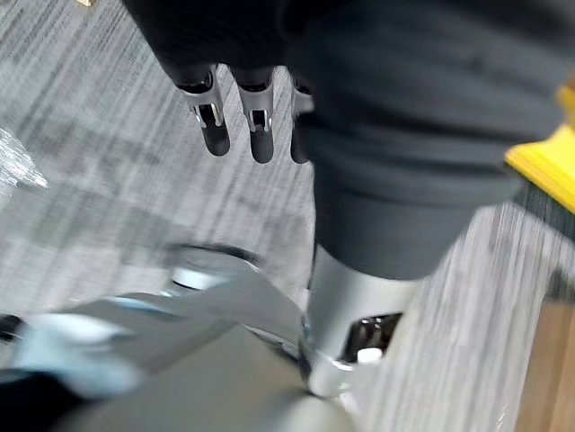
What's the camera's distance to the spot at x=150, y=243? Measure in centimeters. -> It's 53.6 cm away.
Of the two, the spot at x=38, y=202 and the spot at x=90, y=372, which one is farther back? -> The spot at x=38, y=202 is farther.
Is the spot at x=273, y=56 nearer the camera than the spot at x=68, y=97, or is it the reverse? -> The spot at x=273, y=56 is closer to the camera.
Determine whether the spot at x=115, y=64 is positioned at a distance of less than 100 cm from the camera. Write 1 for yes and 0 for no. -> 1
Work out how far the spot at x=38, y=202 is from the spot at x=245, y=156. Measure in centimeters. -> Close to 39.0 cm.
